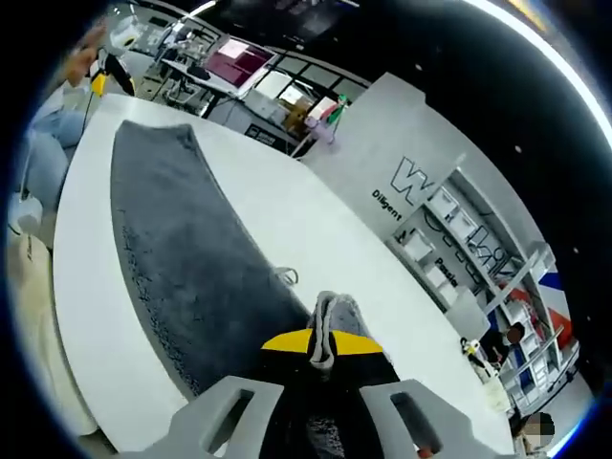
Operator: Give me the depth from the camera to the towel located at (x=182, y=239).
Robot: About 169 millimeters
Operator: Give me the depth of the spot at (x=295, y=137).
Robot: About 2597 millimeters
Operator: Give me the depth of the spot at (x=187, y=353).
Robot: About 102 millimeters
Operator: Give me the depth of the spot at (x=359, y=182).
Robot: About 2702 millimeters
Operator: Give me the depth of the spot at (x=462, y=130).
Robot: About 2032 millimeters
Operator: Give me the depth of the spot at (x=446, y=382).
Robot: About 353 millimeters
